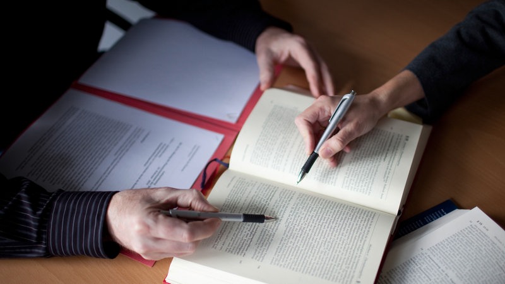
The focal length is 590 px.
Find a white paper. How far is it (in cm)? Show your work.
Pixel: (178, 69)
Opposite edges: (100, 57), (258, 82)
Size in the image = sqrt((258 - 100)^2 + (82 - 57)^2) = 160 px
Actual size: about 23.7 cm
Distance from the camera = focal length * actual size / size in the image = 590 * 23.7 / 160 = 87.4 cm
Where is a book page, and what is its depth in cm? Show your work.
Pixel: (355, 170)
Opposite edges: (239, 134), (413, 172)
Size in the image = sqrt((413 - 239)^2 + (172 - 134)^2) = 178 px
Actual size: about 21.2 cm
Distance from the camera = focal length * actual size / size in the image = 590 * 21.2 / 178 = 70.3 cm
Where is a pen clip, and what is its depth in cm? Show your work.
Pixel: (342, 103)
Opposite edges: (328, 121), (353, 90)
Size in the image = sqrt((353 - 328)^2 + (121 - 90)^2) = 40 px
Actual size: about 4.7 cm
Distance from the camera = focal length * actual size / size in the image = 590 * 4.7 / 40 = 69.3 cm
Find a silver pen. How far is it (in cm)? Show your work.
Pixel: (218, 215)
Opposite edges: (160, 210), (276, 219)
Size in the image = sqrt((276 - 160)^2 + (219 - 210)^2) = 116 px
Actual size: about 12.6 cm
Distance from the camera = focal length * actual size / size in the image = 590 * 12.6 / 116 = 64.1 cm
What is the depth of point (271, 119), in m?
0.750
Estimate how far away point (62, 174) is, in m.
0.750
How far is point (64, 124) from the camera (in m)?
0.812
